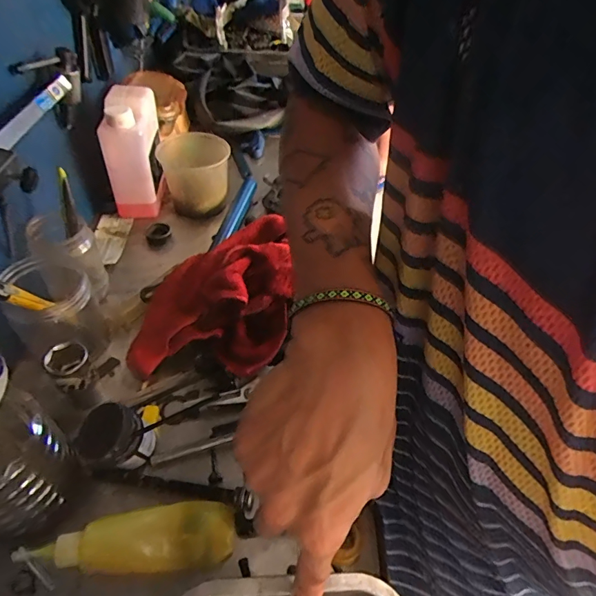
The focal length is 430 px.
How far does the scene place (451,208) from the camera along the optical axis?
0.231 meters

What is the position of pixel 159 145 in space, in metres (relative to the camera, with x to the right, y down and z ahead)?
(-0.225, -0.247, 0.692)

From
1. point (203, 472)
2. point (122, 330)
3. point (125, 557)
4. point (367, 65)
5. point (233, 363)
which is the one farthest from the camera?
point (122, 330)

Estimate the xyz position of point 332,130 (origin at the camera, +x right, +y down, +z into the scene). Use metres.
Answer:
(0.026, -0.126, 0.320)

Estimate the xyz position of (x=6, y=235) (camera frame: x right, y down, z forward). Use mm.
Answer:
(-322, -69, 471)

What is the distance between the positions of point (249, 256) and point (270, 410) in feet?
0.941

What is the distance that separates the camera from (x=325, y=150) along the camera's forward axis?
1.011 feet

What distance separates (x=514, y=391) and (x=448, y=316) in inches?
2.18

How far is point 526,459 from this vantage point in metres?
0.232

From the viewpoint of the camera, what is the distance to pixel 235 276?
1.572 ft

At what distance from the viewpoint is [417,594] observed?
42.9cm

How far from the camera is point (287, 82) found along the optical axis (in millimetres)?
1035

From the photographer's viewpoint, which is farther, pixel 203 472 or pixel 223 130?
pixel 223 130

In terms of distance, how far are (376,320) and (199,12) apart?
1254mm

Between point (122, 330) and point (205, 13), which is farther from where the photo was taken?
point (205, 13)

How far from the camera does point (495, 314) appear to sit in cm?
21.9

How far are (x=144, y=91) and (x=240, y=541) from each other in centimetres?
64.0

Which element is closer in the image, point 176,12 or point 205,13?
point 176,12

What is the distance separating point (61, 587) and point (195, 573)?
0.116 meters

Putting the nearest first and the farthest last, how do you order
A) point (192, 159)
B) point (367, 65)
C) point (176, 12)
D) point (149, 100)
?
point (367, 65) < point (149, 100) < point (192, 159) < point (176, 12)

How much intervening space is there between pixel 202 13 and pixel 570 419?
1.344 meters

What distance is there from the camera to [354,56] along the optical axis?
0.936 ft

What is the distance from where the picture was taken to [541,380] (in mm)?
209
